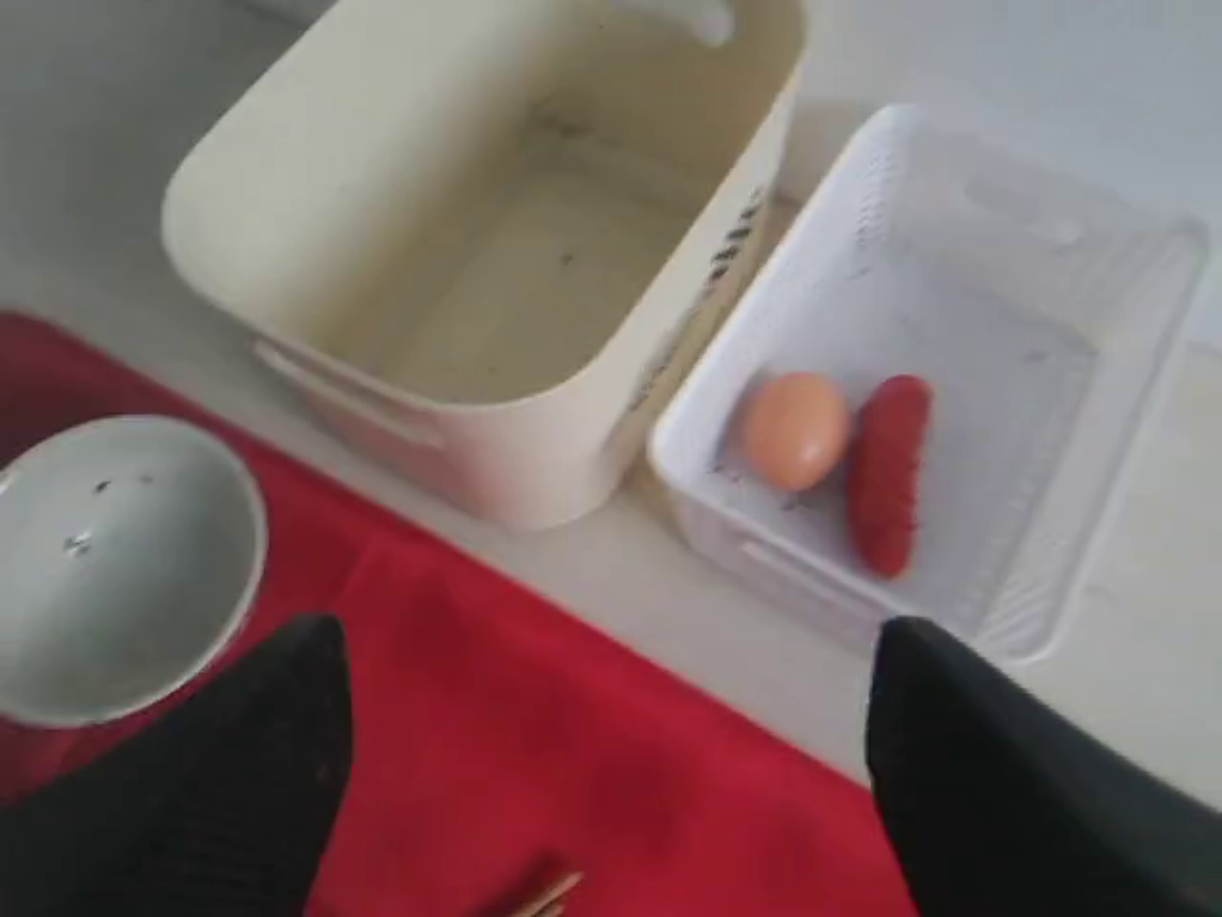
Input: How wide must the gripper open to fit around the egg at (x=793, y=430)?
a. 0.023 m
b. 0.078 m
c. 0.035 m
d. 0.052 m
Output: d. 0.052 m
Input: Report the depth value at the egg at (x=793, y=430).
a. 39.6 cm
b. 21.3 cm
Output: a. 39.6 cm
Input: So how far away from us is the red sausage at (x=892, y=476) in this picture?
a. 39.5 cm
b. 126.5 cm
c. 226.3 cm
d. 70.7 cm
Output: a. 39.5 cm
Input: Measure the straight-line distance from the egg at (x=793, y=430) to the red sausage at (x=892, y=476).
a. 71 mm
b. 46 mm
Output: b. 46 mm
